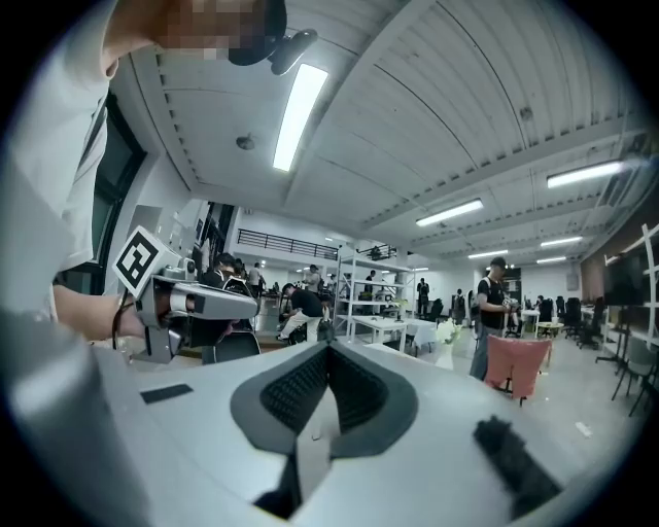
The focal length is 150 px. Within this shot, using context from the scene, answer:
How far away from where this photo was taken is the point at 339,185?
97.48 inches

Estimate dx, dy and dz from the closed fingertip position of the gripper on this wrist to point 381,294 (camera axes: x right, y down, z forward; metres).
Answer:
(1.179, 0.681, 3.360)

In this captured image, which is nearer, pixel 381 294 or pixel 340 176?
pixel 340 176

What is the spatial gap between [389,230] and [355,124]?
10.122 feet

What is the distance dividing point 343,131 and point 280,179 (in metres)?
1.37

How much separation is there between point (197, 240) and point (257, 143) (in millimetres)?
2786

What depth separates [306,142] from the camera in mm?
1535

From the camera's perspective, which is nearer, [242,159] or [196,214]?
[242,159]

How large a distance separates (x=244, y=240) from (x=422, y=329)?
22.135 feet

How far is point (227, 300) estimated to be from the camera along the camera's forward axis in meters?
0.15

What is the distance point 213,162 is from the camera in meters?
1.86

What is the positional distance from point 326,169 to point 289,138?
991mm

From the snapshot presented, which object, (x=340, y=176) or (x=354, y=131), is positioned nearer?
(x=354, y=131)

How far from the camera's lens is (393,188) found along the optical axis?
2386 mm

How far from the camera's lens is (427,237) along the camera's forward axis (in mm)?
4154

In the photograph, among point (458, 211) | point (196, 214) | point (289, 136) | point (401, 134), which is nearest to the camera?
point (289, 136)

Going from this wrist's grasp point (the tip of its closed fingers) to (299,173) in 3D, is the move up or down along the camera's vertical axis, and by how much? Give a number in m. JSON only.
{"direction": "up", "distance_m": 1.294}

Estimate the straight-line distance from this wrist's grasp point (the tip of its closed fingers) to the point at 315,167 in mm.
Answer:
2481

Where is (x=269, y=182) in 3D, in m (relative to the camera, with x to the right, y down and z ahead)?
(-1.100, -1.437, 2.457)

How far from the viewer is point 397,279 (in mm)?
4176

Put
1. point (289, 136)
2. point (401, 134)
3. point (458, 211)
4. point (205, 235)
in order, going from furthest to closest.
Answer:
point (205, 235), point (458, 211), point (401, 134), point (289, 136)

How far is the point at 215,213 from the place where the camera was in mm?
5126

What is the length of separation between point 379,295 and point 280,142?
345.5 centimetres

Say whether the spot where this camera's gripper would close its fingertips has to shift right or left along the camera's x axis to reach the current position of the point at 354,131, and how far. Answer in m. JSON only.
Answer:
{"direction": "right", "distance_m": 0.278}

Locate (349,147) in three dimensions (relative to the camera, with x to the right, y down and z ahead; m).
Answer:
(0.234, -1.478, 1.695)

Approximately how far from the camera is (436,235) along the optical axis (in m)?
3.94

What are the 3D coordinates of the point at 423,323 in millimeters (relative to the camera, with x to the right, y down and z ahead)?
(1924, 1256, 2819)
